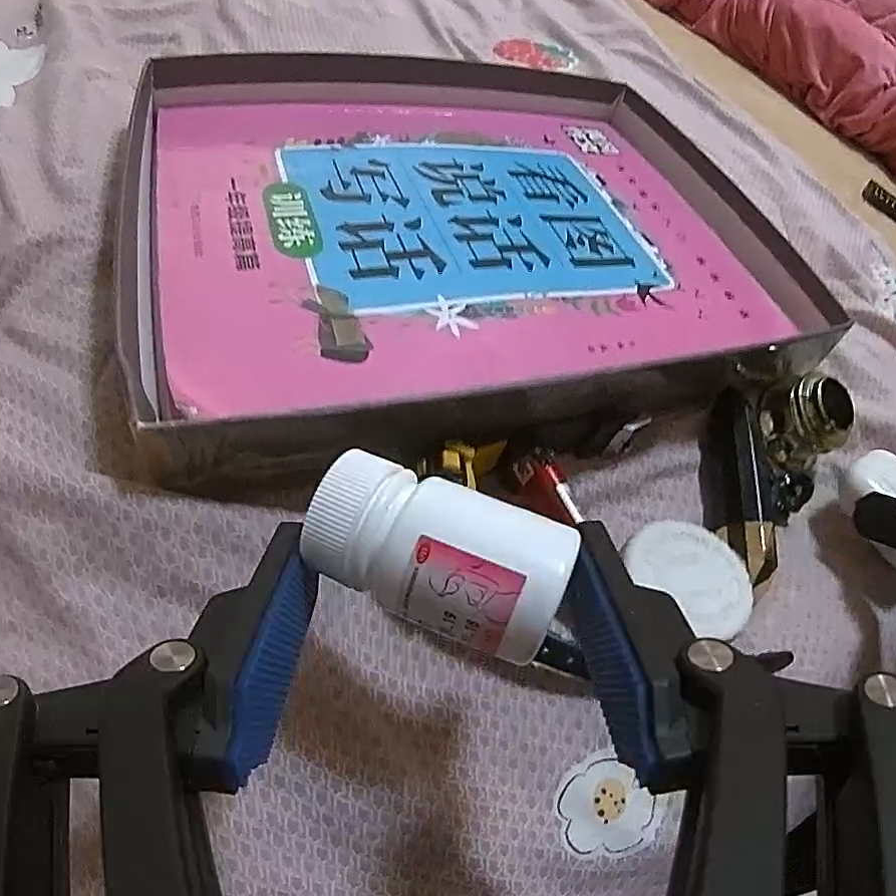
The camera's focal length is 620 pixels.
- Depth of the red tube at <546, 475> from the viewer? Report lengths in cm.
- ~19 centimeters
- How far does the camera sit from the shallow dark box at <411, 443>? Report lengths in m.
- ~0.18 meters
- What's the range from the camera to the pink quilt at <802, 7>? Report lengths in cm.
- ~62 centimeters
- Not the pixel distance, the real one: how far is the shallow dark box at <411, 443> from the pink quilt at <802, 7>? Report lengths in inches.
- ~33 inches
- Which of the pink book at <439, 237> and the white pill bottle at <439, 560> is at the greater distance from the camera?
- the pink book
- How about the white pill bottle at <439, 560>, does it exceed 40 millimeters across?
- no
